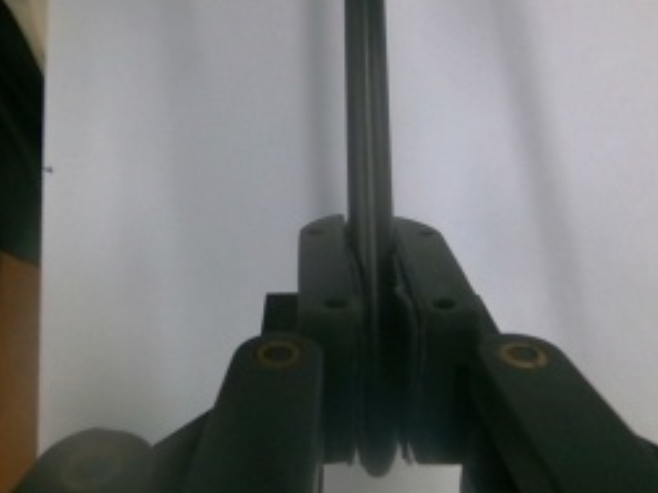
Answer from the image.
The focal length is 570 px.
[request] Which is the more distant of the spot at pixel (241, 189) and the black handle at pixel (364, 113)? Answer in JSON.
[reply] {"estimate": "spot at pixel (241, 189)"}
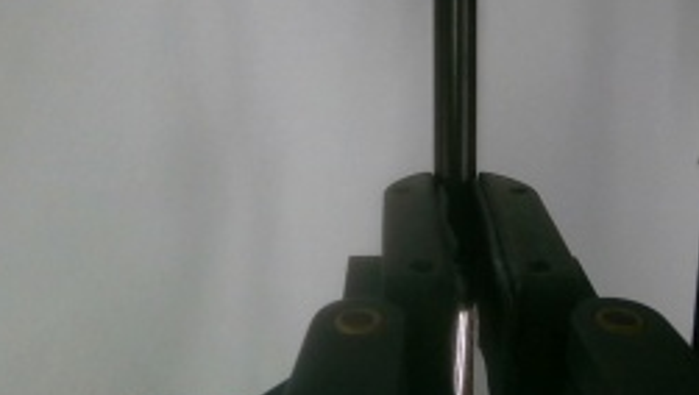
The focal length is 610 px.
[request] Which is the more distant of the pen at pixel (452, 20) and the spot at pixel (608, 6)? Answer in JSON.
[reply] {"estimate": "spot at pixel (608, 6)"}
